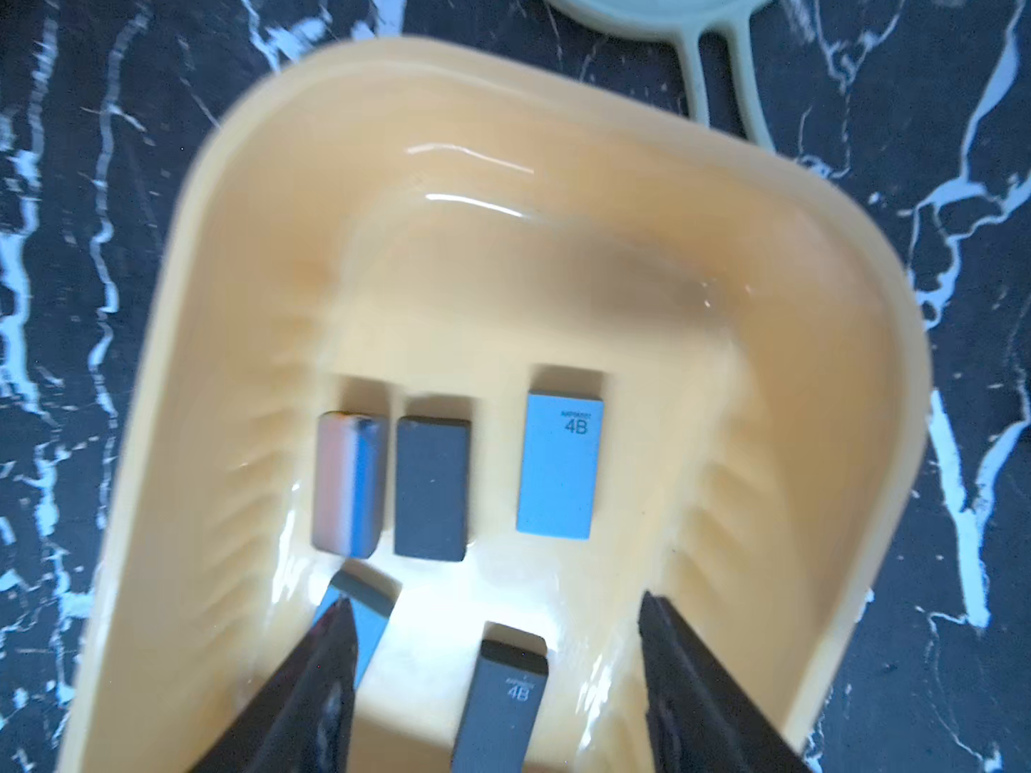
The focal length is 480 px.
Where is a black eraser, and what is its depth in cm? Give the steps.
Pixel: (433, 441)
Edges: (428, 558), (434, 418)
Size in the image = sqrt((434 - 428)^2 + (558 - 418)^2) = 140 px
Actual size: about 4.5 cm
Depth = focal length * actual size / size in the image = 480 * 4.5 / 140 = 15.4 cm
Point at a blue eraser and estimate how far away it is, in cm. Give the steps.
Pixel: (562, 421)
Edges: (552, 535), (566, 397)
Size in the image = sqrt((566 - 552)^2 + (535 - 397)^2) = 139 px
Actual size: about 4.4 cm
Depth = focal length * actual size / size in the image = 480 * 4.4 / 139 = 15.2 cm
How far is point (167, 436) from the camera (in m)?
0.115
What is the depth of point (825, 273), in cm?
10.7
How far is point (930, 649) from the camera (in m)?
0.168
